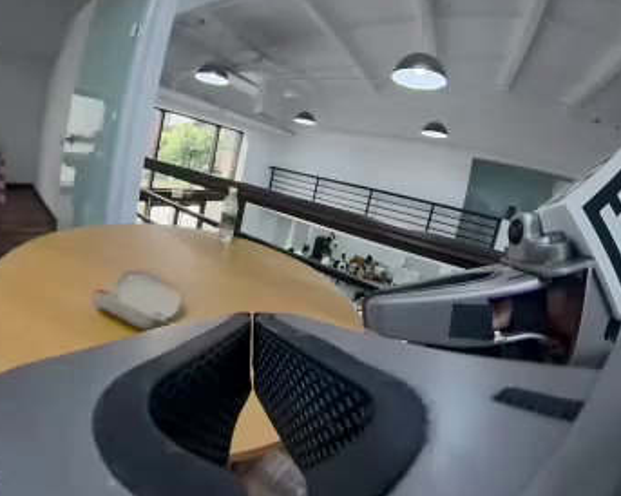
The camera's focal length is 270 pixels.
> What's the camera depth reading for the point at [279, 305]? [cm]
Around 73 cm
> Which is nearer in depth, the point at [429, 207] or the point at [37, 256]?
The point at [37, 256]
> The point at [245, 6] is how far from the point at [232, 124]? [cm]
Around 285 cm
